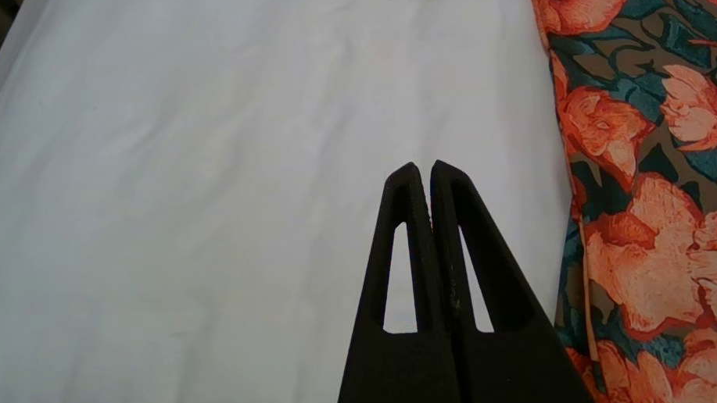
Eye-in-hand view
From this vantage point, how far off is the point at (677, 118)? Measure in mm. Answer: I'd say 321 millimeters.
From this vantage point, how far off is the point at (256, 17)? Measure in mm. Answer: I'd say 419 millimeters.
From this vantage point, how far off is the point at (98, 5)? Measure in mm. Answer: I'd say 444 millimeters.
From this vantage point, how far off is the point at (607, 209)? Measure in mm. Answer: I'd say 288 millimeters.
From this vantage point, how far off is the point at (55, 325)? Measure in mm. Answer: I'd say 319 millimeters.
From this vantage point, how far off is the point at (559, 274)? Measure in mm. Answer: I'd say 288 millimeters.
